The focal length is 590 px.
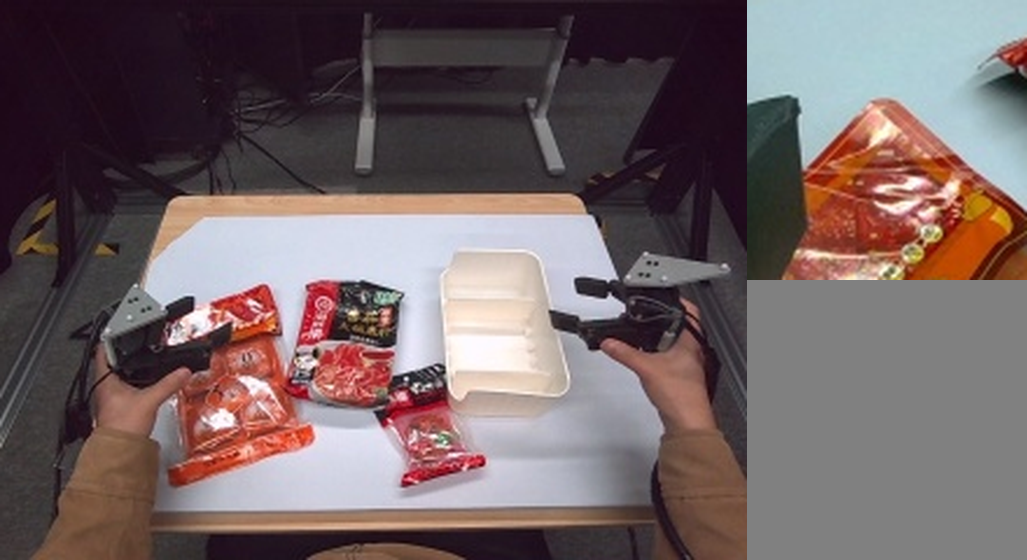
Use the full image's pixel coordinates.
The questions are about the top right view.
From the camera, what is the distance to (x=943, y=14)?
1.142ft

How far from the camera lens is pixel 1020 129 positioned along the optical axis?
274 mm

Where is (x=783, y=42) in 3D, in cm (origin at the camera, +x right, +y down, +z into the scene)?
(-5.5, -5.3, 33.4)

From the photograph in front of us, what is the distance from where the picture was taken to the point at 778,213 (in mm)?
94

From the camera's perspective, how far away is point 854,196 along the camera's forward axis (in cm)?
23.1

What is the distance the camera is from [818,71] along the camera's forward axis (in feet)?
1.03

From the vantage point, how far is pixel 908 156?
241 mm

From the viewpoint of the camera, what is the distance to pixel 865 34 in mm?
337

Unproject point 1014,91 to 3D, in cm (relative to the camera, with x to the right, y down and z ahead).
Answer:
(6.5, -2.5, 29.5)

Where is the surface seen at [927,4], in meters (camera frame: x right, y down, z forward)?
(0.026, -0.082, 0.359)

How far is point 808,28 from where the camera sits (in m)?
0.34

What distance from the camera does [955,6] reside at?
354mm

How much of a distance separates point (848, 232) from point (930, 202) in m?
0.03
